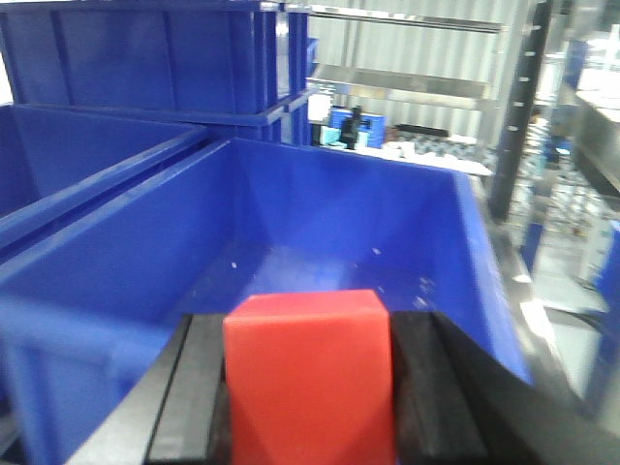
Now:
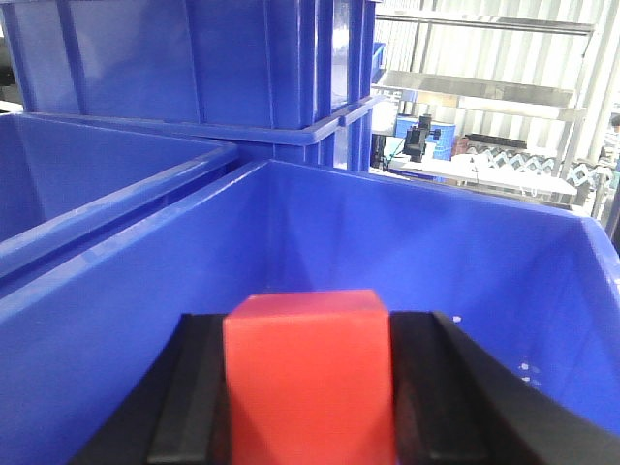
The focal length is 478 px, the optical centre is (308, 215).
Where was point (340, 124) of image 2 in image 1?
[285, 111]
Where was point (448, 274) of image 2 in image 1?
[369, 219]
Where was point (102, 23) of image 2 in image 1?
[89, 29]
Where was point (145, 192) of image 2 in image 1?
[147, 159]
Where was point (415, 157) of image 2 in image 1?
[349, 145]
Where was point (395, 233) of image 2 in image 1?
[331, 191]
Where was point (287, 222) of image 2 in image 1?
[248, 186]
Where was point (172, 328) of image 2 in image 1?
[173, 257]
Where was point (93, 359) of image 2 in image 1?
[129, 268]
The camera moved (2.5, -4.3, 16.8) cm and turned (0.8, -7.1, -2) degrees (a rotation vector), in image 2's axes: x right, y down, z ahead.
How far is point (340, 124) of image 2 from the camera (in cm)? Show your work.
Match in image 1: (285, 111)
Lens distortion: small
Without the rotation = (285, 111) rotated by (-0.8, 7.1, 2) degrees = (348, 118)
Parallax in x = 348 − 340 = 8 px, too small to triangulate
Depth ≈ 62.7 cm
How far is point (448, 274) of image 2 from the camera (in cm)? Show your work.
Match in image 1: (369, 219)
Lens distortion: small
Without the rotation = (369, 219) rotated by (-0.8, 7.1, 2) degrees = (430, 229)
Parallax in y = 229 − 274 = -45 px
Pixels from centre = 229 − 215 = 14 px
Depth = (focal length × move down − pixels from centre × move ahead) / parallax = (478 × (-4.3) − 14 × 16.8) / (-45) = (-2055.4 − 235.2) / (-45) = -2290.6 / (-45) = 50.9 cm
